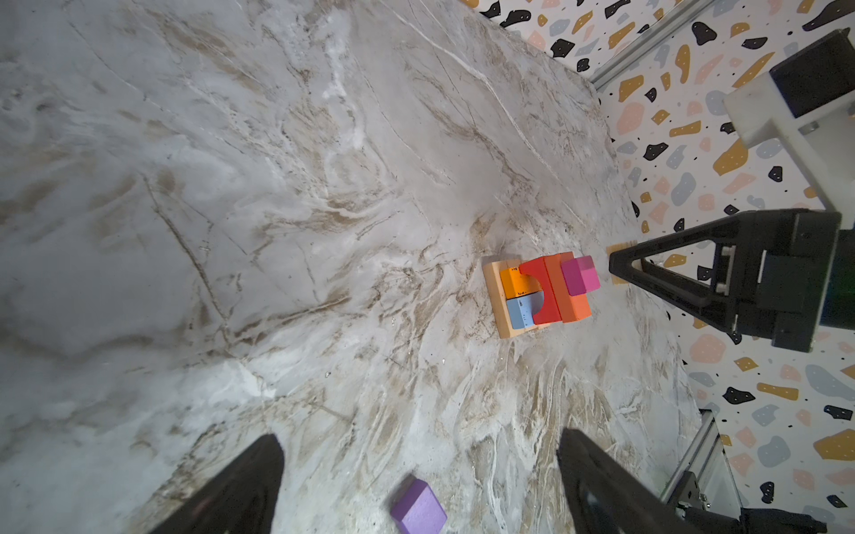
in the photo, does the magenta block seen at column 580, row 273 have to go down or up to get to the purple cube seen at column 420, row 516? down
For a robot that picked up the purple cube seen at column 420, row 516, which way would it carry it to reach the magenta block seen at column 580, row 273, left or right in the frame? right
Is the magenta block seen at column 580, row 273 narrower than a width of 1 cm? no
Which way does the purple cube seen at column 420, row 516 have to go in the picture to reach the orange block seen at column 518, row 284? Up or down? up
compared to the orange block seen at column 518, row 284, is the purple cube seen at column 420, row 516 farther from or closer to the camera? closer
